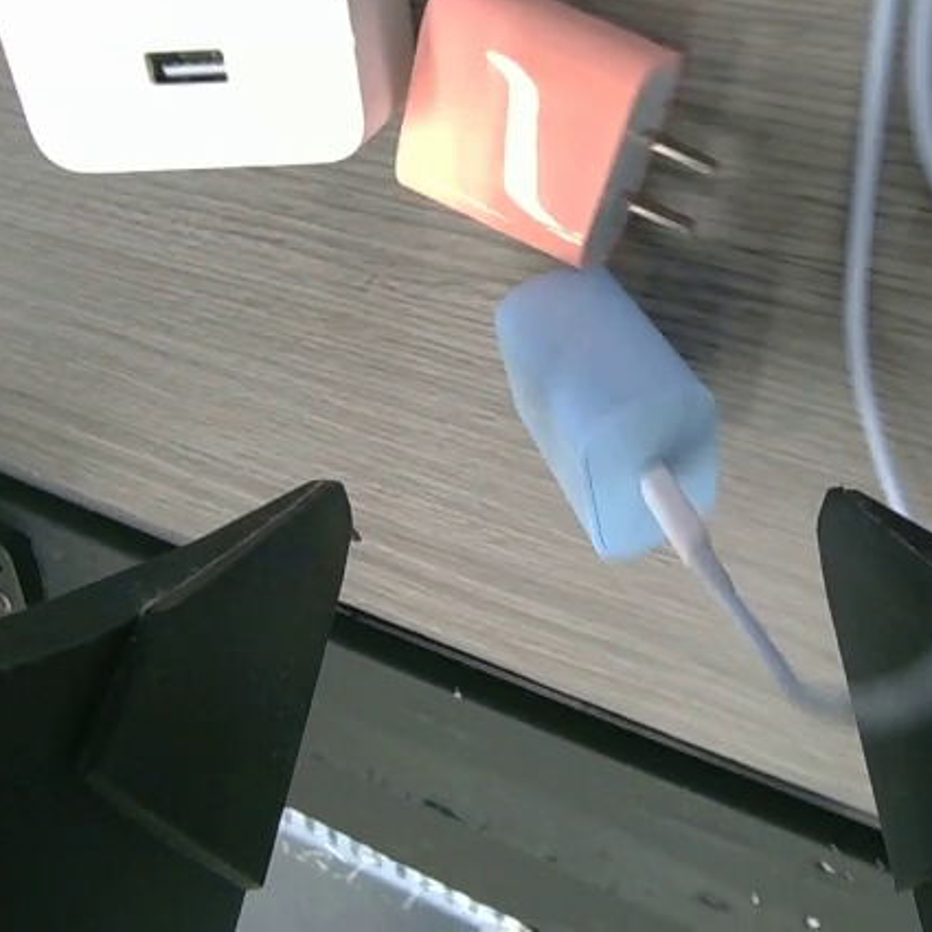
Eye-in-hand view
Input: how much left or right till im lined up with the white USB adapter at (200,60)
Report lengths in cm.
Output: Left: 5.9 centimetres.
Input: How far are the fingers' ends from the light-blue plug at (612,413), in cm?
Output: 1.8 centimetres.
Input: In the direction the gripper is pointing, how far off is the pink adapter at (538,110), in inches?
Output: 2.1 inches.
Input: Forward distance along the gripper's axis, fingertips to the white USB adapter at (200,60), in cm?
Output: 4.4 centimetres.
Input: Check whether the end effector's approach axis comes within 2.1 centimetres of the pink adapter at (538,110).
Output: No.
